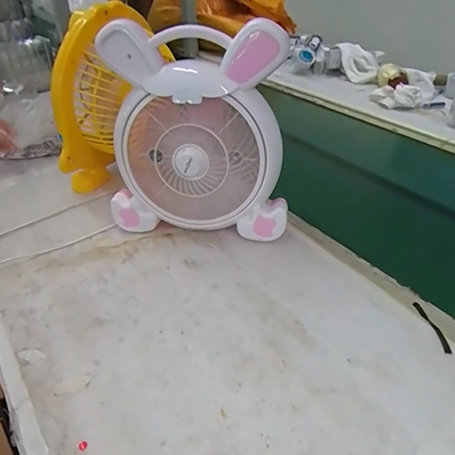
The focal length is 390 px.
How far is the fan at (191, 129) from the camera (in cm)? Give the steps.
Opposite edges: (258, 17), (256, 241)
Real span ~ 29.4 cm
Span in pixels = sqrt((258 - 256)**2 + (241 - 17)**2) = 224 px
Distance = focal length * real span / span in pixels = 390 * 29.4 / 224 = 51.2 cm
